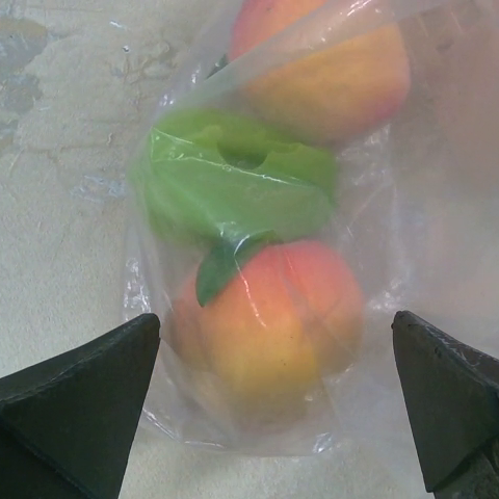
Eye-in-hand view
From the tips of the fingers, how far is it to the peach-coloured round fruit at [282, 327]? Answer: The peach-coloured round fruit at [282, 327] is 0.5 cm away.
